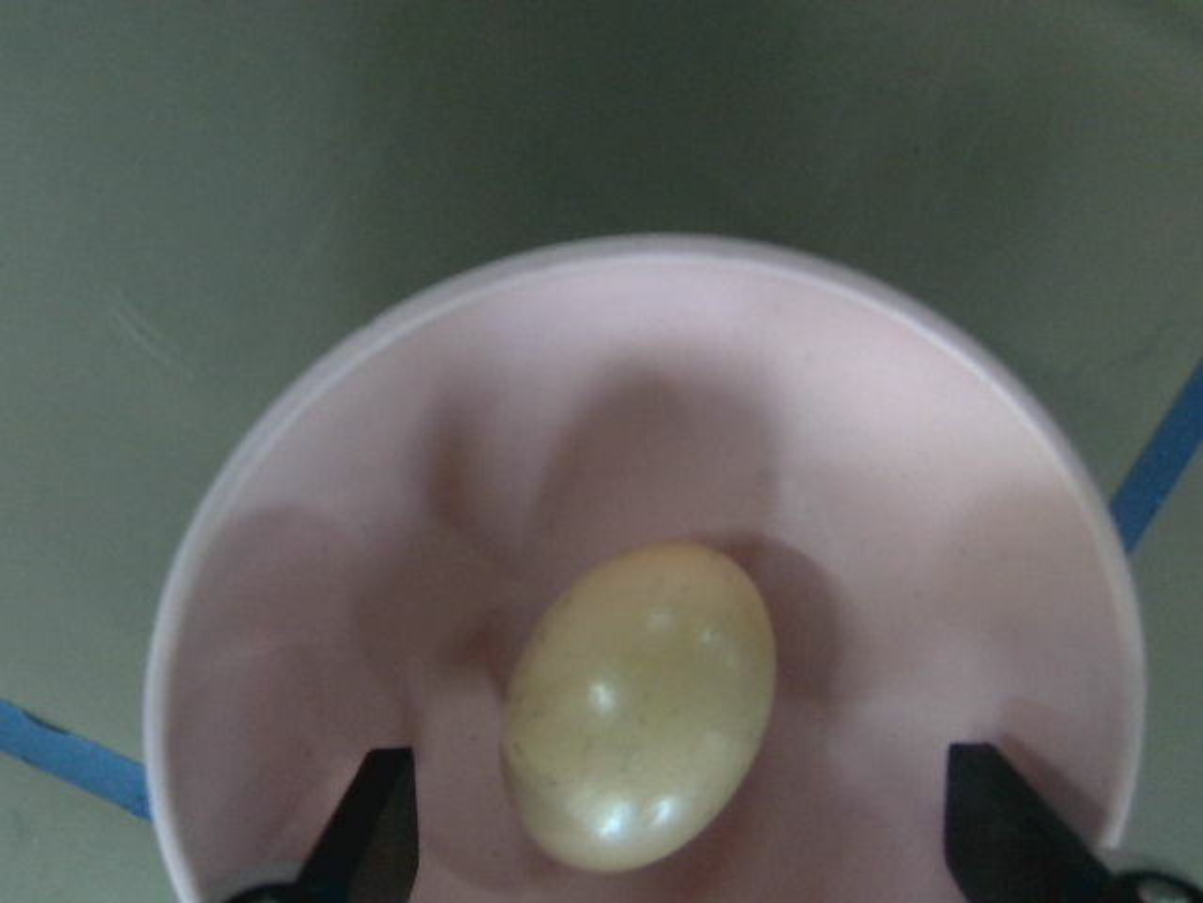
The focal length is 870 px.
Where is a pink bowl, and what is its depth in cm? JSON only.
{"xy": [570, 405], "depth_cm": 14.5}
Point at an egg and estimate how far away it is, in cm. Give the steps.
Pixel: (645, 672)
Edge pixels: (559, 861), (714, 551)
Size in pixels = sqrt((714 - 559)**2 + (861 - 551)**2) = 347 px
Actual size ~ 5.9 cm
Depth = focal length * actual size / size in pixels = 870 * 5.9 / 347 = 14.8 cm
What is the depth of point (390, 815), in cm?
13.0
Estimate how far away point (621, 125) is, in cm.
15.8
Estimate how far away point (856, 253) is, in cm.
16.4
